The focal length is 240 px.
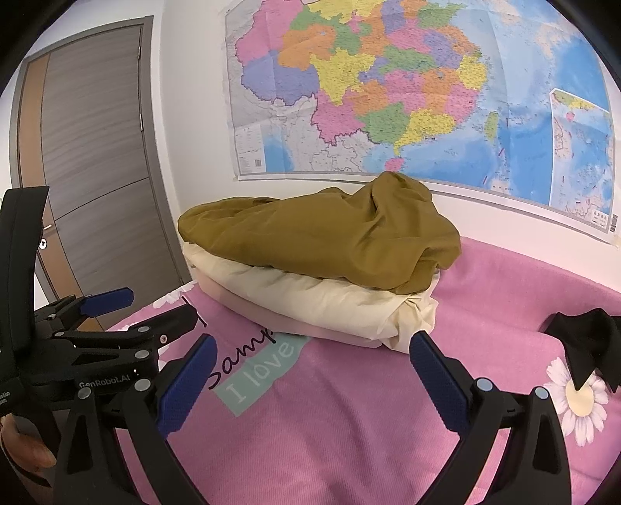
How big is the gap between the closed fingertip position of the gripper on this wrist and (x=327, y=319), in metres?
0.113

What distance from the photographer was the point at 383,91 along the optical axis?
12.39 inches

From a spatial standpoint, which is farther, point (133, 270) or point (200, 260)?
point (133, 270)

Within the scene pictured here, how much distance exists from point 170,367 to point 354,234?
20.7cm

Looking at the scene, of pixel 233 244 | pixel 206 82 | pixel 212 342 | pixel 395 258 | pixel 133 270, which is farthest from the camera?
pixel 133 270

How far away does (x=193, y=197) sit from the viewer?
944mm

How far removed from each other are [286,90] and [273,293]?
45.4cm

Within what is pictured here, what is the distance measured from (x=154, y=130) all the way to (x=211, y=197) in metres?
0.616

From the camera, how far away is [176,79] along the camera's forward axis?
69.2cm

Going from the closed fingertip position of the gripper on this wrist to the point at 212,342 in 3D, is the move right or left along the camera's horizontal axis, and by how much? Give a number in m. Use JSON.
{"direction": "left", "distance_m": 0.048}

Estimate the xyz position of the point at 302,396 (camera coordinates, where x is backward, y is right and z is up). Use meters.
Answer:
(-0.212, -0.008, -0.132)

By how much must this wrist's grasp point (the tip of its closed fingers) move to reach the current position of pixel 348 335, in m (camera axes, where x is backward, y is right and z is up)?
(-0.119, 0.041, -0.041)

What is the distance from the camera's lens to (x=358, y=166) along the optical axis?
1.376ft

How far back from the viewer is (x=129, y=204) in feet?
3.062

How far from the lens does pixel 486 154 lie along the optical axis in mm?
255

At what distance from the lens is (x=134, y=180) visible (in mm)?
921

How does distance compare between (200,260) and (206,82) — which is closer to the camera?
(200,260)

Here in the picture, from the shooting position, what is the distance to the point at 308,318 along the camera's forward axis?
0.818ft

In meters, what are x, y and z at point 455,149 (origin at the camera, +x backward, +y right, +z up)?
(-0.288, 0.224, 0.176)

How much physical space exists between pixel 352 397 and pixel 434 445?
95mm

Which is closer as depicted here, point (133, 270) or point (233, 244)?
point (233, 244)

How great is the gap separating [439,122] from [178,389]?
42.1 cm

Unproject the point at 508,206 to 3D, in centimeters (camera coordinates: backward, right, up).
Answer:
(-26.7, 30.8, 8.8)

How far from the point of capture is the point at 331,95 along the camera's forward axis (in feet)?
1.244

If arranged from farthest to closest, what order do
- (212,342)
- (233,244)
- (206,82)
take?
(206,82) > (233,244) > (212,342)

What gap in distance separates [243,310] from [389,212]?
233mm

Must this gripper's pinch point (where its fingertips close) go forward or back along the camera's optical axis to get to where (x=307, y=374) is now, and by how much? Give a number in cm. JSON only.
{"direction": "forward", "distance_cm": 10.6}
